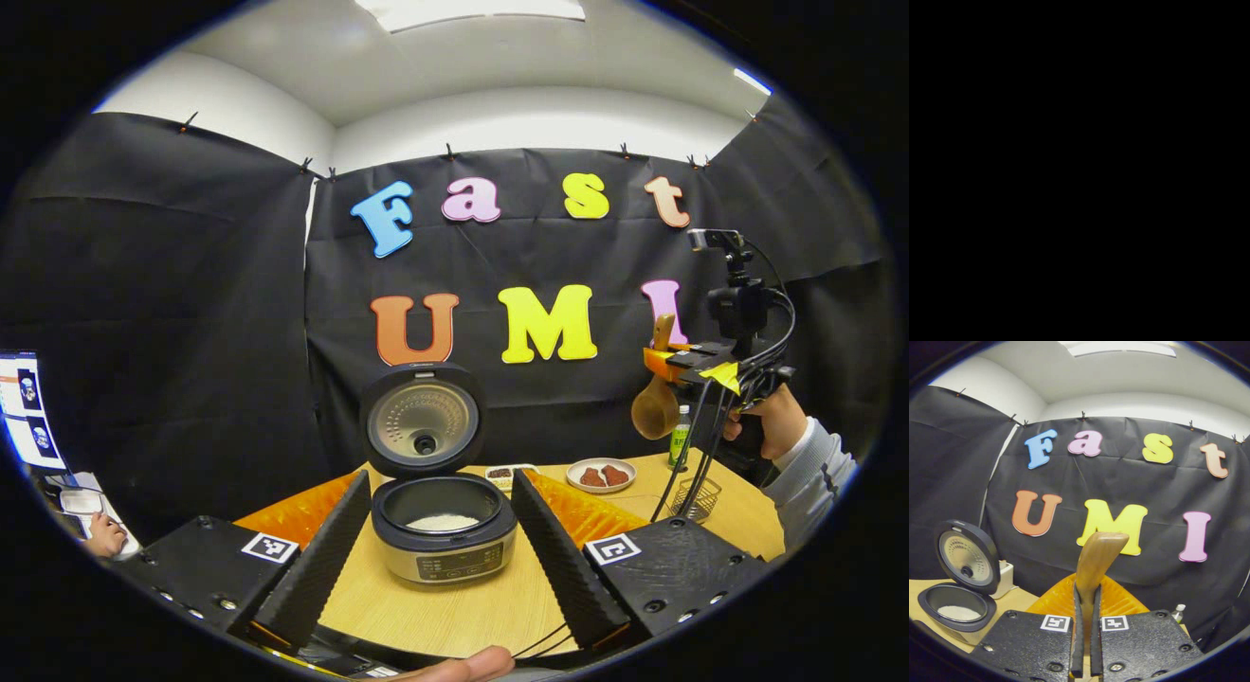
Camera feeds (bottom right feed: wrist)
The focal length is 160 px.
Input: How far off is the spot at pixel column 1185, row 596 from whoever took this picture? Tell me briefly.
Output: Roughly 0.535 meters.
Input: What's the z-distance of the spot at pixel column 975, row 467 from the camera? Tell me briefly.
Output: Depth: 0.851 meters.
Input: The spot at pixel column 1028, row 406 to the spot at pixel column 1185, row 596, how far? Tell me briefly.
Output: Roughly 2.764 meters in a straight line.
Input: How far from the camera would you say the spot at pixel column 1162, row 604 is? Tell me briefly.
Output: About 0.579 meters from the camera.
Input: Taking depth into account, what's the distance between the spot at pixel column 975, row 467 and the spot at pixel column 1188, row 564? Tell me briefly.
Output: ~1.485 meters
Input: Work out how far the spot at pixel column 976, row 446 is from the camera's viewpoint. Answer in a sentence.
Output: It's 0.809 meters away.
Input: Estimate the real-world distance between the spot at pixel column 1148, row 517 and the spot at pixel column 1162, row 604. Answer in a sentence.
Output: It comes to 0.565 meters.
